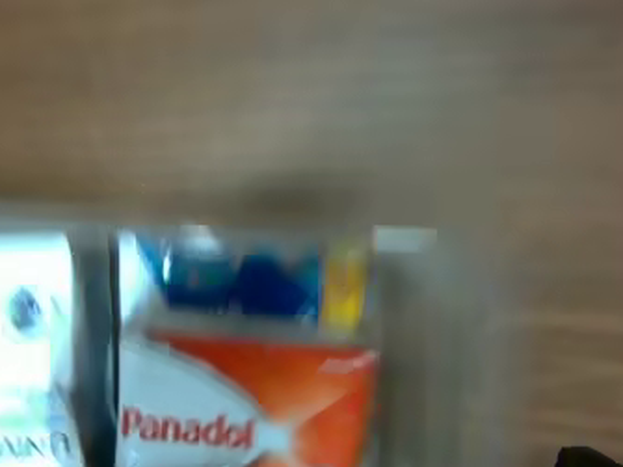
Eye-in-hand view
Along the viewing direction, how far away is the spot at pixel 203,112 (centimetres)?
About 23.1 centimetres.
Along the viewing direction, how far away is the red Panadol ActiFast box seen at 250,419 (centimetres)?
About 16.7 centimetres.
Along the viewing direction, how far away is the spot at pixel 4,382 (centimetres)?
About 18.7 centimetres.
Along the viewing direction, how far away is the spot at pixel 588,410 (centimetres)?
About 23.8 centimetres.
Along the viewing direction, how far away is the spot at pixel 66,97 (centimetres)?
About 22.9 centimetres.
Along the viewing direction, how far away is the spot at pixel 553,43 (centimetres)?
About 23.2 centimetres.
